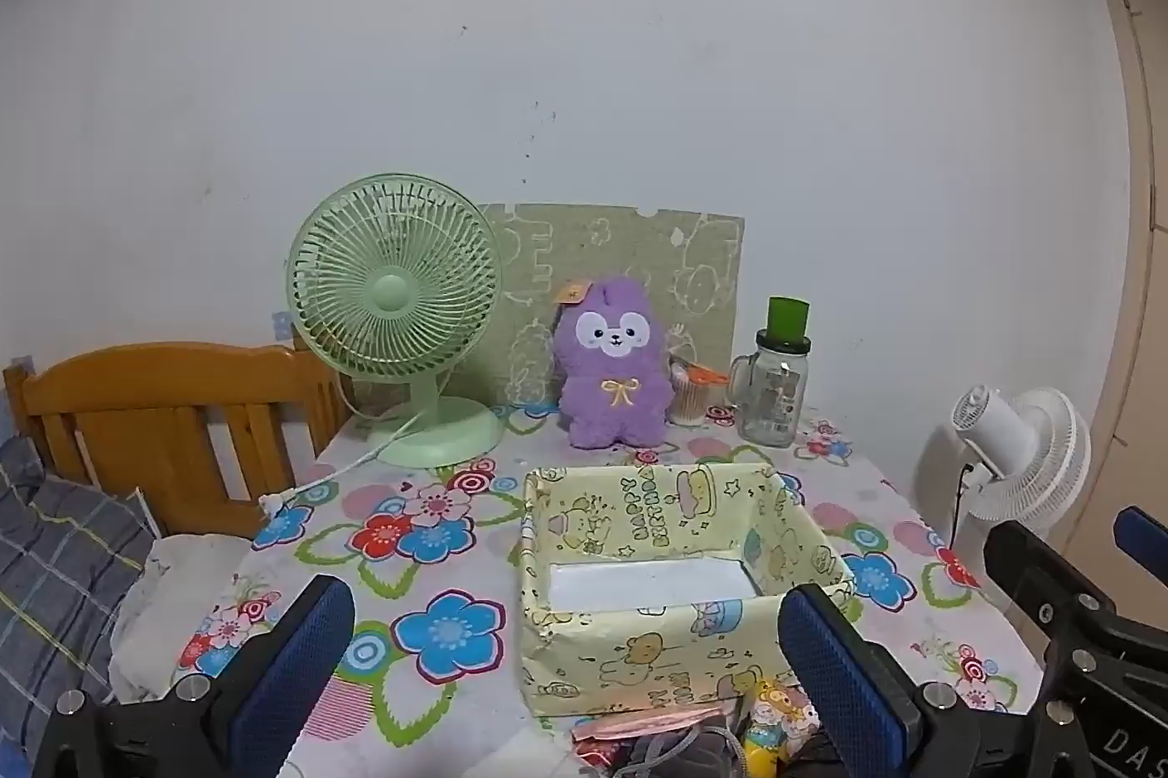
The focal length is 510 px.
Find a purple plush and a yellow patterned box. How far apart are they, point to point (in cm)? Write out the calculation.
Purple plush: at (606, 338), depth ≈ 60.3 cm
Yellow patterned box: at (648, 656), depth ≈ 24.8 cm
Offset in the image plane ≈ 23.2 cm
Depth offset = 60.3 - 24.8 = 35.5 cm
Distance = sqrt(offset in the image plane^2 + depth offset^2) = sqrt(23.2^2 + 35.5^2) = 42.4 cm
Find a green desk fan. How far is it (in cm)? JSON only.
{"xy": [394, 264], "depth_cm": 43.0}
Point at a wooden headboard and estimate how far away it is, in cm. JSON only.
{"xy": [137, 402], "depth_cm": 66.7}
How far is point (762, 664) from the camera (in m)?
0.268
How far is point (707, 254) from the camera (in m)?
0.650
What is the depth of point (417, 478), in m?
0.544
